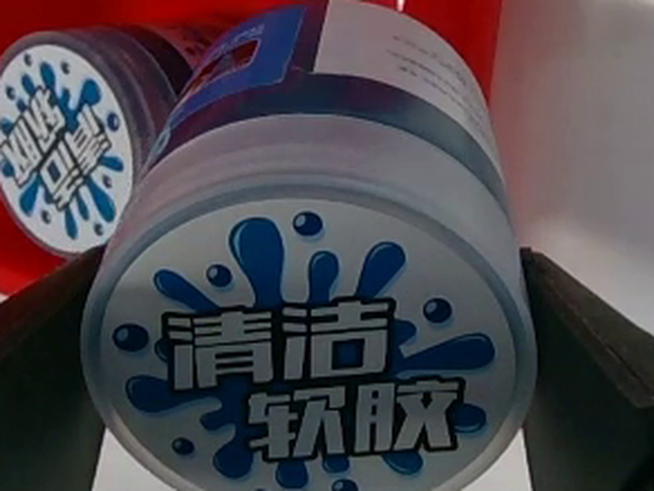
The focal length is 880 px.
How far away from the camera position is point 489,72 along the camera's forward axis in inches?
8.25

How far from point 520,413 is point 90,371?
0.06 m

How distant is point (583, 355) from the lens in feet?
0.33

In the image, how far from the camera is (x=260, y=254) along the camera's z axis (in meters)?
0.11

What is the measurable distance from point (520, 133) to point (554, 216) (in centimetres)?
2.5

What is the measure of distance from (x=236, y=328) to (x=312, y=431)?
20 millimetres

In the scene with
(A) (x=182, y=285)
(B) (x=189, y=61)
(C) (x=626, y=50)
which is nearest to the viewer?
(A) (x=182, y=285)

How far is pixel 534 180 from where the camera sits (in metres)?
0.24

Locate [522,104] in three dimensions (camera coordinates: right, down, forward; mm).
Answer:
(54, -39, 238)

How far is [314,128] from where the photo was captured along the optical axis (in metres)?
0.12

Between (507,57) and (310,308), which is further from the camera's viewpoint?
(507,57)

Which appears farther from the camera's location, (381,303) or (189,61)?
(189,61)

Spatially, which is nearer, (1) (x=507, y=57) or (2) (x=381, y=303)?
(2) (x=381, y=303)

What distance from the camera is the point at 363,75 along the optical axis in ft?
0.43

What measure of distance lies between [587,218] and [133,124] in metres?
0.12

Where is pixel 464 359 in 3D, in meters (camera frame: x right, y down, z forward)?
(0.018, 0.015, 0.117)

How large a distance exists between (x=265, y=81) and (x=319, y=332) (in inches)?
1.55

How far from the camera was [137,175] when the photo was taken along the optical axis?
0.23 m

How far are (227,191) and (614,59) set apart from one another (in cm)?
14.8

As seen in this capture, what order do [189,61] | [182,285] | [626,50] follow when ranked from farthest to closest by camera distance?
[189,61] → [626,50] → [182,285]

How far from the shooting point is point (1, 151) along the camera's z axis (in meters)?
0.26

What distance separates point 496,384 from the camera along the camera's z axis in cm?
11.9

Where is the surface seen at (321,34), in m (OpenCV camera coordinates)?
(-0.001, -0.035, 0.143)
